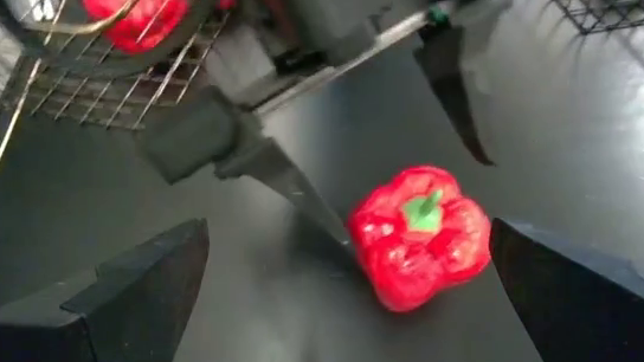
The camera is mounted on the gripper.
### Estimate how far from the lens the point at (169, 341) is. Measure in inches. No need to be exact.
3 in

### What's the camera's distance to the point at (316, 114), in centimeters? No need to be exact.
33 cm

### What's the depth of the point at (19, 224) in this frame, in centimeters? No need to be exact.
29 cm

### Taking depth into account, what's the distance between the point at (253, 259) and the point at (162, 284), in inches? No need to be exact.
7 in

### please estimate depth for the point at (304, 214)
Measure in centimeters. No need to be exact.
28 cm

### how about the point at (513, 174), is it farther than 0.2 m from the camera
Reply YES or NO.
YES

